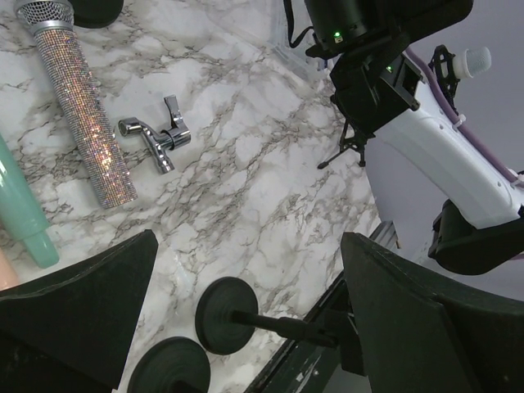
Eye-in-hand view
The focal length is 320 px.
Question: Picture-wise, is the green microphone at pixel 22,217 up or down from the glitter microphone at pixel 47,18?
Answer: down

Question: Is the end effector positioned to the right of the green microphone at pixel 22,217? Return a boolean.
Answer: True

Question: moving the gripper right: does that increase its distance from the glitter microphone at pixel 47,18? Return a boolean.
Answer: True

